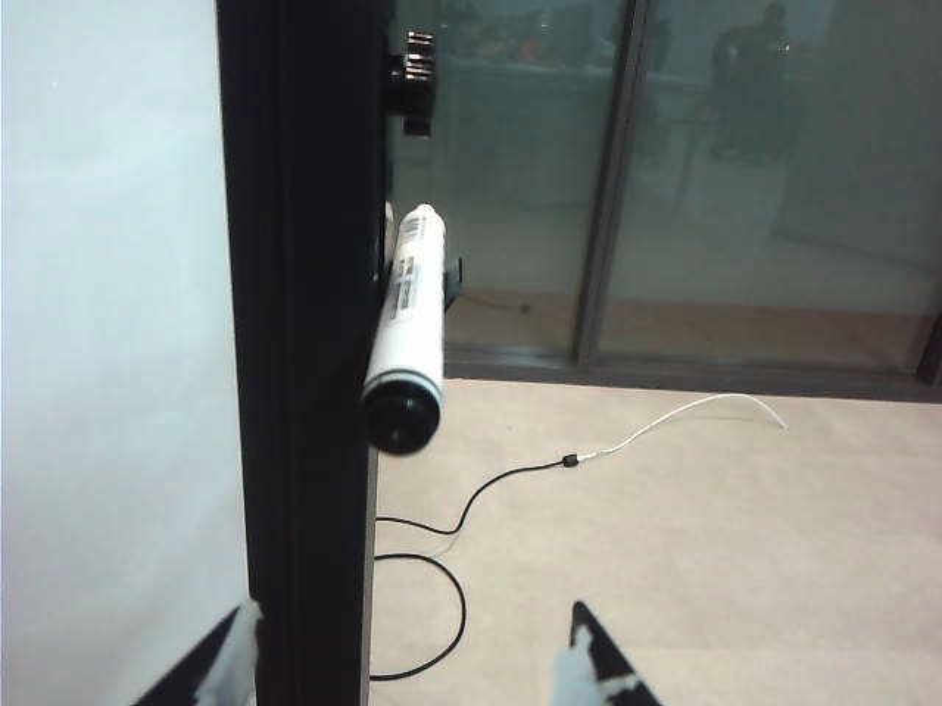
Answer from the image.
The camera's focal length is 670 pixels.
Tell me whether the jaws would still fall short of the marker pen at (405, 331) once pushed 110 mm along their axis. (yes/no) no
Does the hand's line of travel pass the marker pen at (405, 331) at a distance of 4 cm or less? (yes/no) yes
